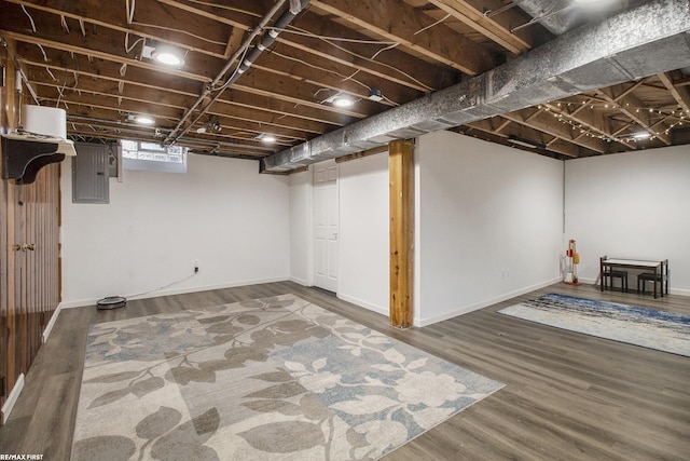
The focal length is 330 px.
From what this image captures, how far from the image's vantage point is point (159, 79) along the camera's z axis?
3031 mm

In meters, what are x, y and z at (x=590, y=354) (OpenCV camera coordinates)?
(2.41, 1.22, 3.25)

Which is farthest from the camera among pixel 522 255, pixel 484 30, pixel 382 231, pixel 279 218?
pixel 279 218

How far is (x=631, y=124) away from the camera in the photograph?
4848 millimetres

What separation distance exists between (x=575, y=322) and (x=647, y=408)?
80.0 inches

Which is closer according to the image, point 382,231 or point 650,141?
point 382,231

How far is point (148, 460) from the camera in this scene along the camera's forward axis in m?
1.84

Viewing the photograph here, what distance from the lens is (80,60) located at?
271 centimetres

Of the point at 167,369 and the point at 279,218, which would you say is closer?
the point at 167,369

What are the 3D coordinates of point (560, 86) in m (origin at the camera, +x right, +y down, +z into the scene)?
(1.56, -1.04, 2.39)

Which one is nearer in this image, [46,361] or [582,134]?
[46,361]

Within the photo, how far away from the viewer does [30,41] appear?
2.21 meters

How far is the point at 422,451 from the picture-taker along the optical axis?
1.92 m

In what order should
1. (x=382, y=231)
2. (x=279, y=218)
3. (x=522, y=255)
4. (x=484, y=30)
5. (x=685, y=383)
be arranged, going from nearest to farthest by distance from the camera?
(x=484, y=30) → (x=685, y=383) → (x=382, y=231) → (x=522, y=255) → (x=279, y=218)

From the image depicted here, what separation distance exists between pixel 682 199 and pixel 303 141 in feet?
20.9

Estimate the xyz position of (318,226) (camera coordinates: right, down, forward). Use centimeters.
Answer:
(-50, -8, 631)

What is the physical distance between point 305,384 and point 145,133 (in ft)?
13.9

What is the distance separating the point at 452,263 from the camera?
445 cm

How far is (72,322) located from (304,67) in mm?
4360

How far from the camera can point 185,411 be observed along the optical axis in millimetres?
2314

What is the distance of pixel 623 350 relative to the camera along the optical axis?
334 cm

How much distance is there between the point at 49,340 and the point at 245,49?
3.82m

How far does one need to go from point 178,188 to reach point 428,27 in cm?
513
